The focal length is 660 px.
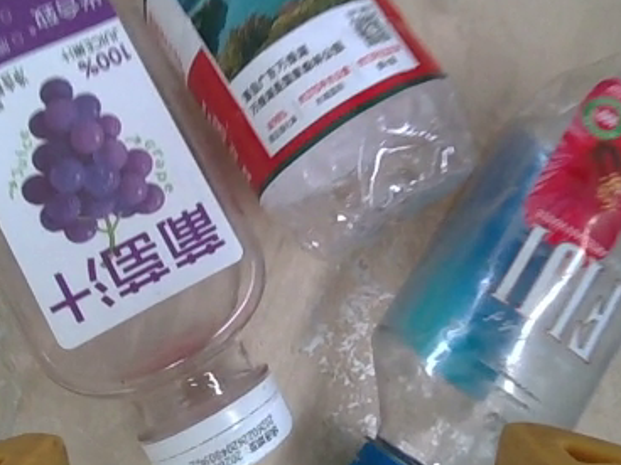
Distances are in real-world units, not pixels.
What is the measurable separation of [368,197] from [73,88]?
83 millimetres

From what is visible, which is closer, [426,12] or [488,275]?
[488,275]

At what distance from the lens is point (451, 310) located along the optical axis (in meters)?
0.179

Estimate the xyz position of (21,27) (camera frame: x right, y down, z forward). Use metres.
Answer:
(-0.077, -0.054, 0.168)

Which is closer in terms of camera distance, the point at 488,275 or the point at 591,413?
the point at 488,275

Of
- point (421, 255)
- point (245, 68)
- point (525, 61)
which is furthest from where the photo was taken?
point (525, 61)

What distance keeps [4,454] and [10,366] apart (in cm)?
12.5

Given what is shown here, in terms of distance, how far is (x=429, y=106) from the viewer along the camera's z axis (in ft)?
0.536

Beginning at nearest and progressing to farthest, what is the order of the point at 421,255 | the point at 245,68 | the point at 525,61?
1. the point at 245,68
2. the point at 421,255
3. the point at 525,61

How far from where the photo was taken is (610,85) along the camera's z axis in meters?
0.190

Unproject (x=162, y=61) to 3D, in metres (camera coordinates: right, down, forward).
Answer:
(-0.042, -0.049, 0.183)

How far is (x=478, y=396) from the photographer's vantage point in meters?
0.178

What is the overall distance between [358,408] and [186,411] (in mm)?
66

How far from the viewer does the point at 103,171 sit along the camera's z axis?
0.170 meters

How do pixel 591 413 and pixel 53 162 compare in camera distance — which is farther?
pixel 591 413

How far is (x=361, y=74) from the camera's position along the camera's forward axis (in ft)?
0.524

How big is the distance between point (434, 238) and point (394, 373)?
5.0 centimetres

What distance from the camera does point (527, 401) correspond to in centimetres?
17.8

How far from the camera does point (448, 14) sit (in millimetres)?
247

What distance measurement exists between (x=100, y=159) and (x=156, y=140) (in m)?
0.015

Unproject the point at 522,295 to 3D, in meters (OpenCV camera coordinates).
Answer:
(0.055, 0.016, 0.175)

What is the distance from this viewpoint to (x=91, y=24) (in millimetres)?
174

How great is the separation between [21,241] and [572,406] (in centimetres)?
15.2
